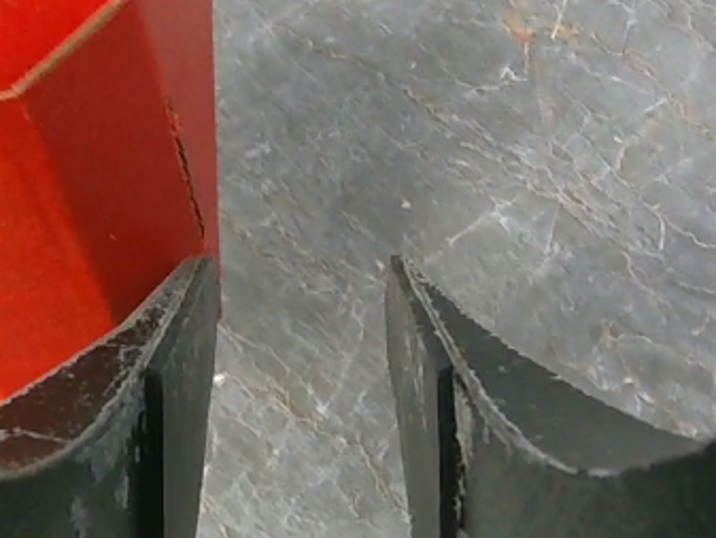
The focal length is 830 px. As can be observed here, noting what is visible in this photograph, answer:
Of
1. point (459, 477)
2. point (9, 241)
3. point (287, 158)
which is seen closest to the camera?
point (459, 477)

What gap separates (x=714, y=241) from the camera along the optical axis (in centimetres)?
29.7

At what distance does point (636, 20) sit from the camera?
330 mm

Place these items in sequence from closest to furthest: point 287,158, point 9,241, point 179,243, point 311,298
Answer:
point 9,241
point 179,243
point 311,298
point 287,158

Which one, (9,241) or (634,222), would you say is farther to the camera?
(634,222)

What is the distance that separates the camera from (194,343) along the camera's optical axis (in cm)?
12.0

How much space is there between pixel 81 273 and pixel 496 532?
82 mm

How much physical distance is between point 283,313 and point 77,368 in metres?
0.222

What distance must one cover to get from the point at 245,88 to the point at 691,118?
18.0 cm

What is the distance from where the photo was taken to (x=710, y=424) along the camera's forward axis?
27.9 cm

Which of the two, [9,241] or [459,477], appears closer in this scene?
[459,477]

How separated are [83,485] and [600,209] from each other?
271 mm

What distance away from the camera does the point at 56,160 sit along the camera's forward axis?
0.363 feet

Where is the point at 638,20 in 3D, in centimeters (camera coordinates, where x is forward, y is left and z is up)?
(32.9, -11.2, 10.0)

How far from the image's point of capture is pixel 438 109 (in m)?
0.333

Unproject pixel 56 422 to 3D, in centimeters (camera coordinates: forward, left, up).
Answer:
(8.0, 2.9, -1.5)

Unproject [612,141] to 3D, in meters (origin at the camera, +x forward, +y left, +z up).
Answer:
(0.315, -0.096, 0.049)

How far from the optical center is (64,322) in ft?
0.454

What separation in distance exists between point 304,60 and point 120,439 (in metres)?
0.295

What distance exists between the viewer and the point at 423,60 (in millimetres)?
341

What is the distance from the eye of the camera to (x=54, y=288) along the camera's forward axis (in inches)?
5.12

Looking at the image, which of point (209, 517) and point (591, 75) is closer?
point (209, 517)

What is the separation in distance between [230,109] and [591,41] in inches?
5.97
